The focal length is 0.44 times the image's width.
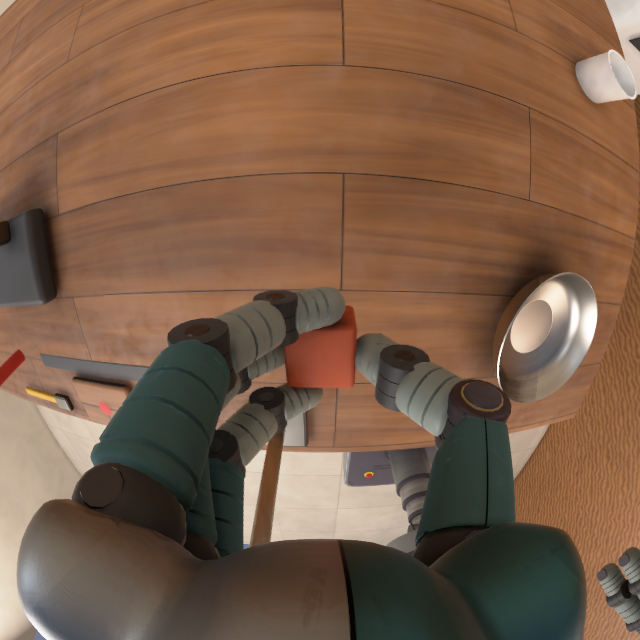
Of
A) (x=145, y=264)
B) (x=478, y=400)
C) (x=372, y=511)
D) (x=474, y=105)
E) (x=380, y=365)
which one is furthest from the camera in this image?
(x=372, y=511)

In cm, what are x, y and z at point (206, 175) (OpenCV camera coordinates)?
(-11.5, -14.6, 24.3)

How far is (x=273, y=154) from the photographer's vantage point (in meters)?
0.237

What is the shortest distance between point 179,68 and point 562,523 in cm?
275.3

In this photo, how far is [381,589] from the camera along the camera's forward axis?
0.024m

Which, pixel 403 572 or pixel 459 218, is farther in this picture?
pixel 459 218

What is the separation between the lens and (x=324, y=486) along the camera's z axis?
1711 mm

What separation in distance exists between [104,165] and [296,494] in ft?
6.920

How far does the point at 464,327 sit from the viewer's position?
1.015 feet

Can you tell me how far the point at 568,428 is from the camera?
4.395ft

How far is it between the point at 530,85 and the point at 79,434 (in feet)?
9.929

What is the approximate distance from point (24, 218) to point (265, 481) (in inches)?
18.18

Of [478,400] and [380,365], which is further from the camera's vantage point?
[380,365]

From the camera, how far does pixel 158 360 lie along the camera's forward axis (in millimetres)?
91

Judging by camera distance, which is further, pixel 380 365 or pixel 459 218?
pixel 459 218

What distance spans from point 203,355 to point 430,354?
0.290 metres

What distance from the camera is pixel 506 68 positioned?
0.178m

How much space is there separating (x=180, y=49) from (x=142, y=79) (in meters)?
0.055

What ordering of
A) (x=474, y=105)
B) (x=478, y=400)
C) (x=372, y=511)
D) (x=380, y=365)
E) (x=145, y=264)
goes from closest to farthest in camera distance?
(x=478, y=400) → (x=380, y=365) → (x=474, y=105) → (x=145, y=264) → (x=372, y=511)

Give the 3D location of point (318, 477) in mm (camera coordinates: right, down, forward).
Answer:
(-10, 1044, 1664)

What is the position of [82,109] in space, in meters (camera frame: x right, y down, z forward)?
(-0.302, -0.267, 0.191)

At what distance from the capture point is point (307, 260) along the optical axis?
28.0 cm

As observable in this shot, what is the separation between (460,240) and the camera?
0.880ft
